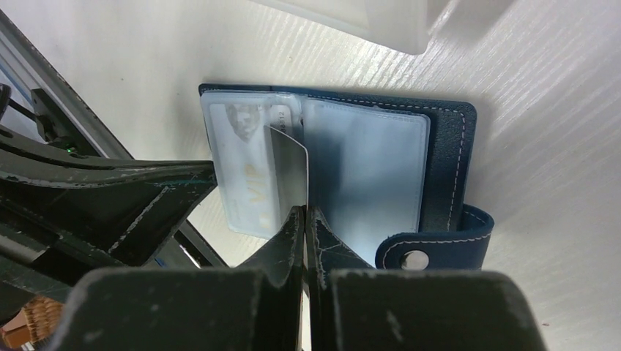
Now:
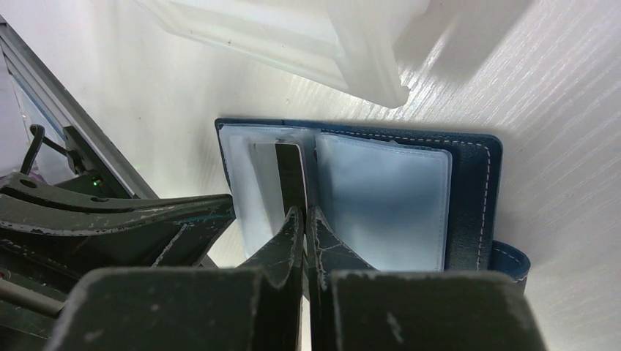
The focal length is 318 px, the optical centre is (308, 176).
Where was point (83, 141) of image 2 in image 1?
[54, 105]
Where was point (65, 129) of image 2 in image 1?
[33, 91]
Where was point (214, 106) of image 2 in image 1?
[197, 68]
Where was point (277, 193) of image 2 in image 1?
[261, 162]
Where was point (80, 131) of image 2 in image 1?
[51, 95]
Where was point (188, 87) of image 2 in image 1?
[169, 46]
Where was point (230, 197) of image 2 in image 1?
[212, 163]
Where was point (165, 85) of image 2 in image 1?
[145, 44]
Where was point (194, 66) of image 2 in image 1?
[176, 23]
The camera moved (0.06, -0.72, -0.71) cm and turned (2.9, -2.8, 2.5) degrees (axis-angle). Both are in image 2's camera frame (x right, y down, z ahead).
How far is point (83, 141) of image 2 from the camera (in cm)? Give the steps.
Match in image 1: (54, 105)
Lens distortion: small
Corrected for the turn = (54, 105) rotated by (-2.9, 2.8, -2.5) degrees = (78, 134)
Disparity in y = 134 - 141 = -7 px, too small to triangulate
Depth ≈ 38.1 cm
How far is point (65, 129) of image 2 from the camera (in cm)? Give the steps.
Match in image 1: (33, 91)
Lens distortion: small
Corrected for the turn = (33, 91) rotated by (-2.9, 2.8, -2.5) degrees = (59, 122)
Disparity in y = 122 - 129 = -7 px, too small to triangulate
Depth ≈ 39.1 cm
